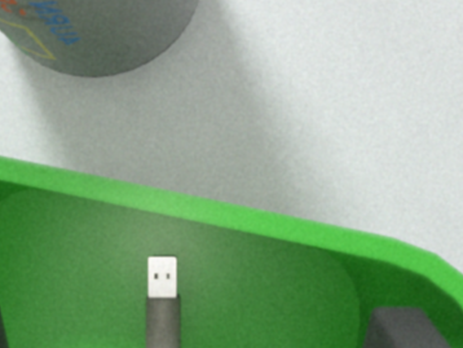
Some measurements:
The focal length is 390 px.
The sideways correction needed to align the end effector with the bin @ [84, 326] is 3.3 cm left.
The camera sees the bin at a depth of 12.5 cm.
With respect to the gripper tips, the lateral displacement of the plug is 0.7 cm left.
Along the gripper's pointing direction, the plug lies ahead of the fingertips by 3.2 cm.
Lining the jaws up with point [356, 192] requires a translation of 5.5 cm right and 0.1 cm up.
